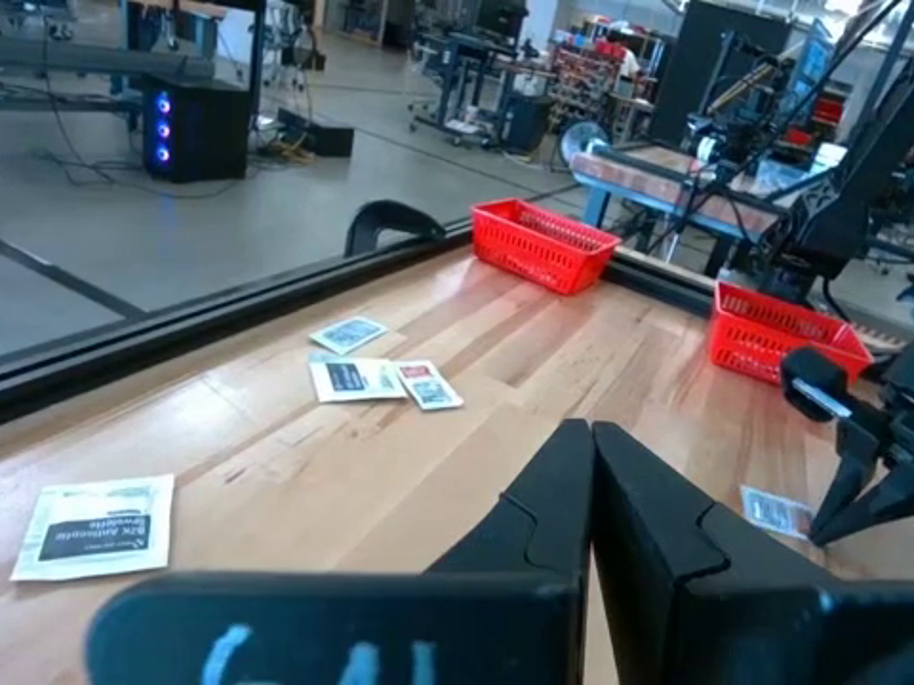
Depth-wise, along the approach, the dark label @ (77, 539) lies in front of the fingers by 0.112 metres.
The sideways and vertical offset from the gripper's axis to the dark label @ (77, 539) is 0.202 metres to the left and 0.104 metres down.
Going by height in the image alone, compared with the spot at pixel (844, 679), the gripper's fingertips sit higher.
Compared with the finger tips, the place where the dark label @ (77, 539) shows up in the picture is lower.
